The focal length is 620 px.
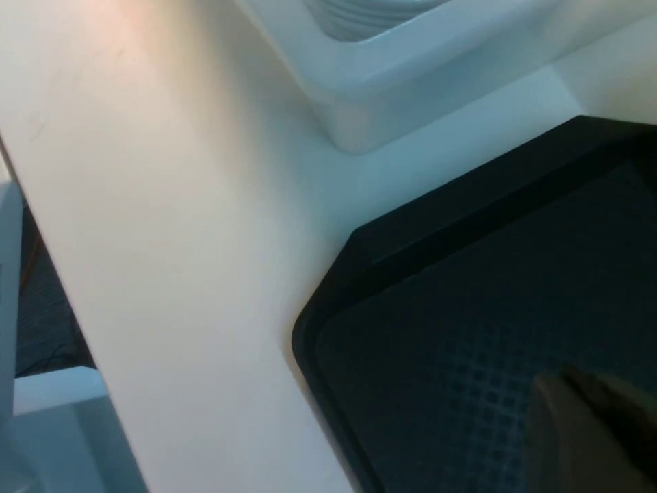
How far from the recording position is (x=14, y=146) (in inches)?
17.84

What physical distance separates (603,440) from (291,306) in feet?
1.054

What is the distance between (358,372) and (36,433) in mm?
410

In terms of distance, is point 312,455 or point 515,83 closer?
point 312,455

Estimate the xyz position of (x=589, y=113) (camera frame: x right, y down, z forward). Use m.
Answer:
(0.185, -0.094, 0.438)

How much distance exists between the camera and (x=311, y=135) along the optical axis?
44.3cm

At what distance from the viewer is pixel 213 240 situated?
1.382 feet

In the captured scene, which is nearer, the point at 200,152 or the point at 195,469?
the point at 195,469

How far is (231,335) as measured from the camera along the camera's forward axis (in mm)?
399

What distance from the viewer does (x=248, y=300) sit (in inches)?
15.99

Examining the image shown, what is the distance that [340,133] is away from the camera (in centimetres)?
40.2

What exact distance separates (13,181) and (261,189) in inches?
7.06

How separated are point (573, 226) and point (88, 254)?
323mm

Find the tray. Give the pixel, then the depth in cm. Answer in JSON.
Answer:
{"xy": [548, 274], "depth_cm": 39.7}

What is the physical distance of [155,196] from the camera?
43.4 cm

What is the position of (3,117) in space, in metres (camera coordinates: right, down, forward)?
(-0.235, -0.093, 0.461)

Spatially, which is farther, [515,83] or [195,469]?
[515,83]

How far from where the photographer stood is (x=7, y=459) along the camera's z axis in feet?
1.897
